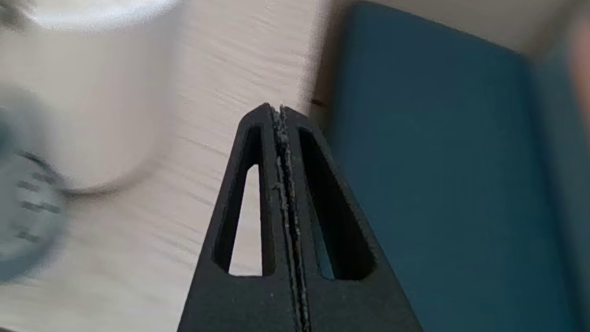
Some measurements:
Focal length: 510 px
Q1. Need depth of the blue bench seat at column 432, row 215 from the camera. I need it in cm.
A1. 101.1 cm

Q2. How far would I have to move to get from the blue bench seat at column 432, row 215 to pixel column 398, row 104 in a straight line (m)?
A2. 0.293 m

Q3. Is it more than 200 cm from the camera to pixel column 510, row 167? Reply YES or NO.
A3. NO

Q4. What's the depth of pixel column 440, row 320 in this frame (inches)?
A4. 34.7 in

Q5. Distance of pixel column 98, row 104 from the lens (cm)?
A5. 41.2 cm

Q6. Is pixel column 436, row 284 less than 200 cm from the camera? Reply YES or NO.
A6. YES

